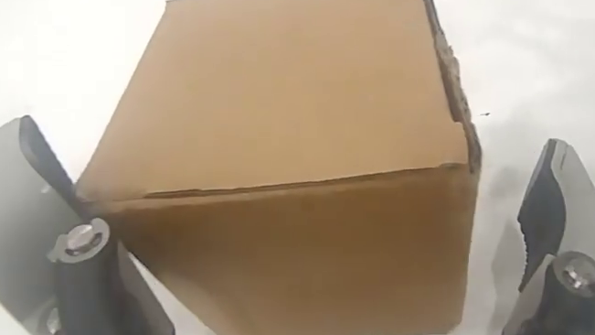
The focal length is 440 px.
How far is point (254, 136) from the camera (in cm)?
8.9
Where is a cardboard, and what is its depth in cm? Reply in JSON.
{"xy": [285, 158], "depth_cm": 8.4}
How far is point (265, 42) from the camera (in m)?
0.110
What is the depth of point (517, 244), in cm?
14.8
